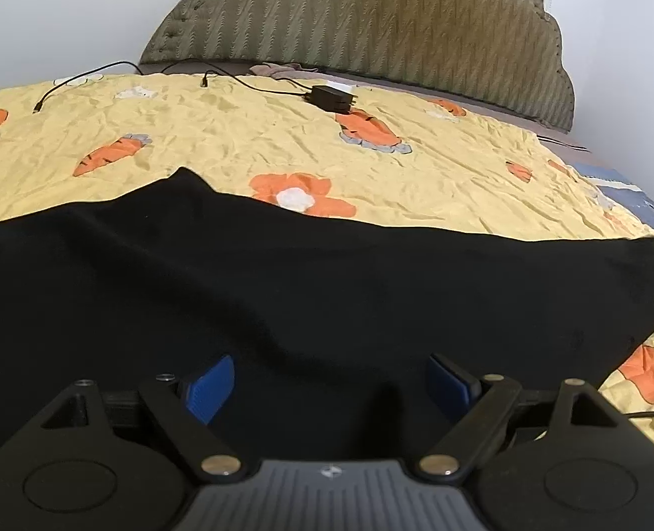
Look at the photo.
yellow bedspread position in the image ... x=241, y=142
the black charger at x=329, y=98 to the surface at x=34, y=151 dist ... 446 millimetres.
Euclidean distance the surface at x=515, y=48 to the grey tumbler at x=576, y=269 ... Not in the image.
the padded green headboard at x=366, y=27 depth ... 1008 millimetres.
depth to the surface at x=211, y=283 ... 182 millimetres.
